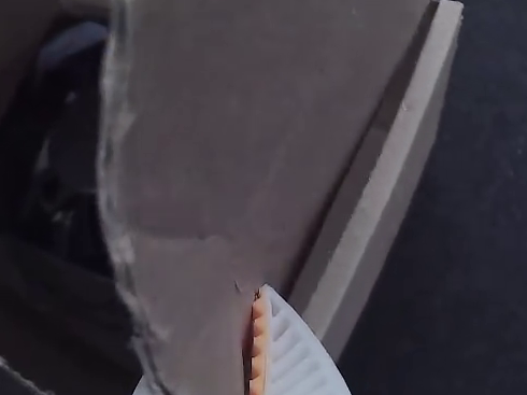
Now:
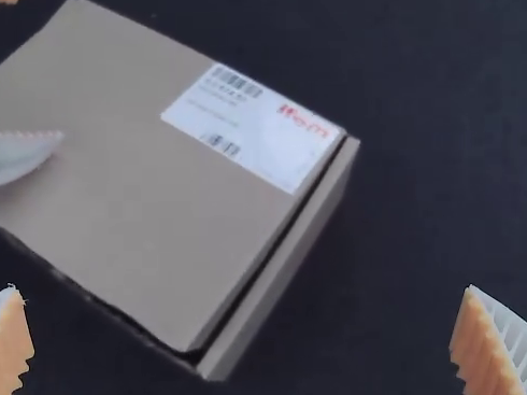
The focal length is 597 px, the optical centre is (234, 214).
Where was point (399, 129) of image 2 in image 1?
[490, 34]
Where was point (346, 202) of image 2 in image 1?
[442, 145]
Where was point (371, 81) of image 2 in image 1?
out of view
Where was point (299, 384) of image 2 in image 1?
out of view
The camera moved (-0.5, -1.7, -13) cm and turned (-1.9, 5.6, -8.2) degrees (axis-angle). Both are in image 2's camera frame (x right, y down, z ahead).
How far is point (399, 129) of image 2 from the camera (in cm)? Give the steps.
Match in image 1: (490, 34)
Lens distortion: too large to triangulate
Estimated depth ≈ 36.0 cm
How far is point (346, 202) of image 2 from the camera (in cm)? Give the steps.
Match in image 1: (442, 145)
Lens distortion: too large to triangulate
Estimated depth ≈ 34.9 cm
